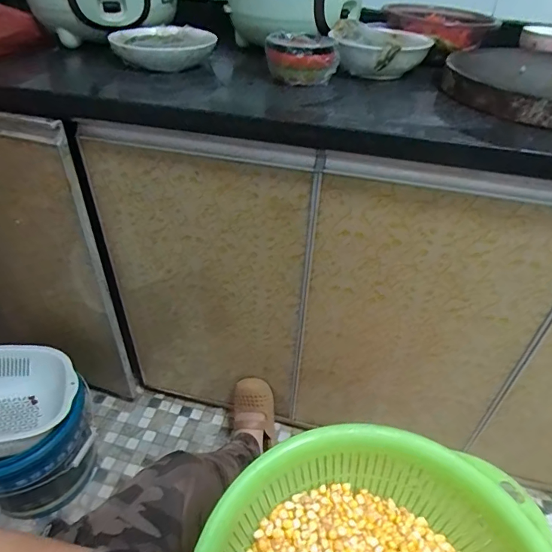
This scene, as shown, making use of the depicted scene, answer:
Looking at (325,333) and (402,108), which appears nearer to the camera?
(402,108)

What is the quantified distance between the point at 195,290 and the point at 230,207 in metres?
0.23

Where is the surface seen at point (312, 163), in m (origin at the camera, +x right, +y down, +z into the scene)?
(0.054, -0.166, 0.621)

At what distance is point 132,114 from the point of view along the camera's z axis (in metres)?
0.68

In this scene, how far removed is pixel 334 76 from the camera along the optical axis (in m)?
0.70

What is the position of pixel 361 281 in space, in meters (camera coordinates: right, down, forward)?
(0.151, 0.009, 0.742)

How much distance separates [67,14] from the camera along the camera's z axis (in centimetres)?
83.8

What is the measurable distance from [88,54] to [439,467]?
0.91 m

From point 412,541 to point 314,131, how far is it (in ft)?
1.61

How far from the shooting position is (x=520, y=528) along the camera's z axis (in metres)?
0.38

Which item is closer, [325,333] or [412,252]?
[412,252]

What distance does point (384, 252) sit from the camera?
68.2cm

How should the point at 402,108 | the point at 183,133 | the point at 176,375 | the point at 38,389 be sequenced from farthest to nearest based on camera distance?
the point at 176,375 > the point at 38,389 > the point at 402,108 > the point at 183,133

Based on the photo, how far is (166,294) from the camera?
3.034 ft

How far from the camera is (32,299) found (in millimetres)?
1025

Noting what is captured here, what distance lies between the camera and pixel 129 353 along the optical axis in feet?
3.71

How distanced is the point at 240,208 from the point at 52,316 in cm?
62.3

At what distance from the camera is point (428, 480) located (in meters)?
0.43

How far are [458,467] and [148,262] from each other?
0.66m

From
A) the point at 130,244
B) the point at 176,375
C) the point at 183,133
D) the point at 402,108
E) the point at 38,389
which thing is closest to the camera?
the point at 183,133

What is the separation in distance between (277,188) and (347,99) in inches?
7.00

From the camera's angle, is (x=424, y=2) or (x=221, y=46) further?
(x=424, y=2)

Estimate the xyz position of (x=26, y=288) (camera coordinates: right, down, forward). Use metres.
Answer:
(-0.596, 0.031, 1.008)
